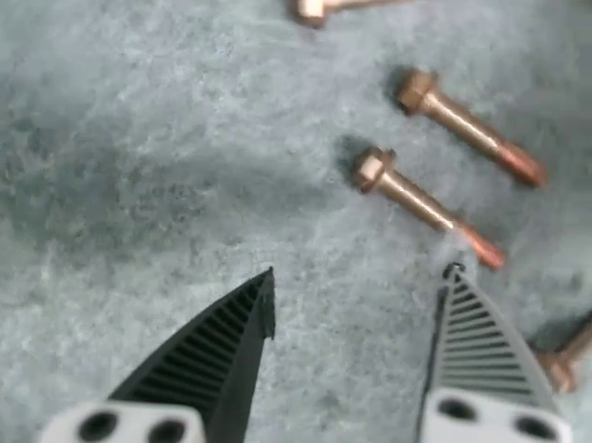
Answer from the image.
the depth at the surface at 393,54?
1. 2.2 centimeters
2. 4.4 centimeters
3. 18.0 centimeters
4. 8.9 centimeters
3
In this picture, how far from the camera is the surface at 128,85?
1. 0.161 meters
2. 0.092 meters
1
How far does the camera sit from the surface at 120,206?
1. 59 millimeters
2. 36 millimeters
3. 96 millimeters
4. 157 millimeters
4
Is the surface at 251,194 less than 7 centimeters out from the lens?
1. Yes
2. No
2
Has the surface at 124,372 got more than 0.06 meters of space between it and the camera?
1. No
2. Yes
2
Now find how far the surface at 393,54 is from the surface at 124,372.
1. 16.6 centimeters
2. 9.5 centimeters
1
